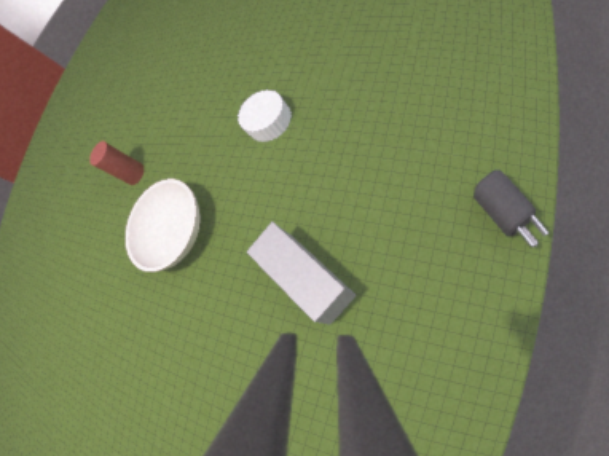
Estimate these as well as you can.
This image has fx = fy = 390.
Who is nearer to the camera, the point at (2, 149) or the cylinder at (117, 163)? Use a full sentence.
Depth-wise, of the point at (2, 149) and the cylinder at (117, 163), the nearer is the cylinder at (117, 163).
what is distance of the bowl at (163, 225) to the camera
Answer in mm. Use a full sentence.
From the viewpoint of this photo, the bowl at (163, 225) is 351 millimetres away.
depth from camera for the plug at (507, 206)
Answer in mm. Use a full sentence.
In this image, the depth of the plug at (507, 206) is roughly 218 millimetres.
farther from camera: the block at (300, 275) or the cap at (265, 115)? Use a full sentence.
Of the two, the block at (300, 275) and the cap at (265, 115), the farther is the cap.
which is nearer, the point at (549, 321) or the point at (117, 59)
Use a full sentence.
Between the point at (549, 321) and the point at (117, 59), the lens is nearest to the point at (117, 59).
